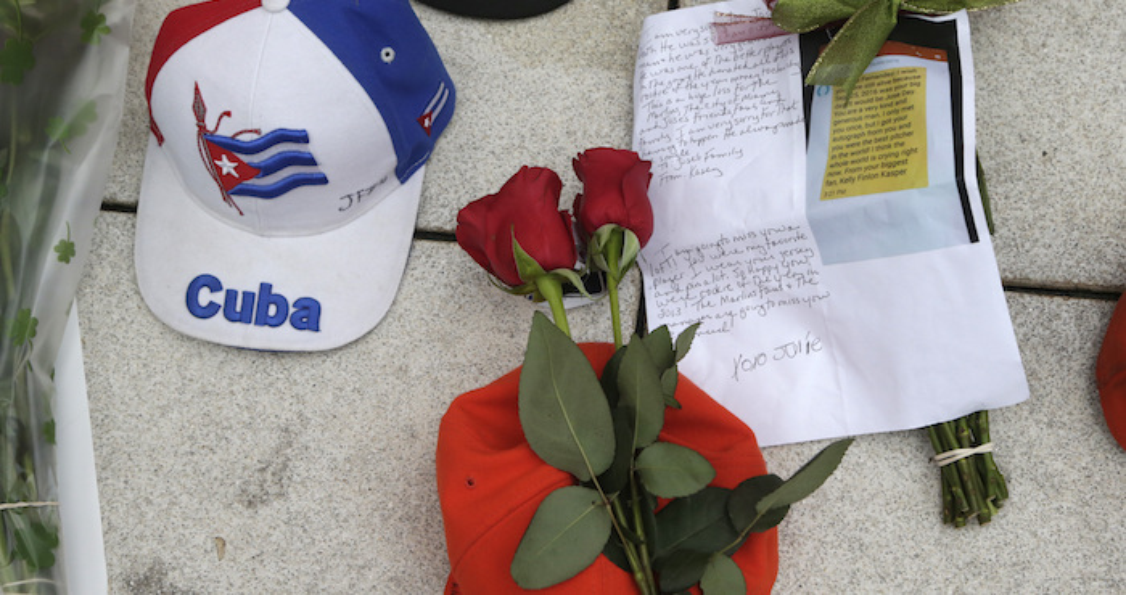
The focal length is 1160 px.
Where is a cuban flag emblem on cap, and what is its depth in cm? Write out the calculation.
Position in the image: (254, 160)
Endpoints: (198, 139), (327, 182)
Size in the image = √((327 - 198)² + (182 - 139)²) = 136 px
Actual size ≈ 8.2 cm
Depth = focal length × actual size / size in the image = 1160 × 8.2 / 136 = 69.9 cm
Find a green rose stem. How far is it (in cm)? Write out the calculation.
Position in the image: (613, 283)
Endpoints: (615, 230), (616, 348)
Size in the image = √((616 - 615)² + (348 - 230)²) = 118 px
Actual size ≈ 7.1 cm
Depth = focal length × actual size / size in the image = 1160 × 7.1 / 118 = 69.8 cm
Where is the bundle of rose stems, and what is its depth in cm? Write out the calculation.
Position in the image: (967, 470)
Endpoints: (959, 418), (980, 523)
Size in the image = √((980 - 959)² + (523 - 418)²) = 107 px
Actual size ≈ 6.8 cm
Depth = focal length × actual size / size in the image = 1160 × 6.8 / 107 = 73.7 cm
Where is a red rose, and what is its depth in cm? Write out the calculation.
Position in the image: (526, 222)
Endpoints: (462, 248), (562, 211)
Size in the image = √((562 - 462)² + (248 - 211)²) = 107 px
Actual size ≈ 6.2 cm
Depth = focal length × actual size / size in the image = 1160 × 6.2 / 107 = 67.2 cm
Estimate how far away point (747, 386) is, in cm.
76.8
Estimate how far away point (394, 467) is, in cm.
76.7
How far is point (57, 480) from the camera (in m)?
0.76
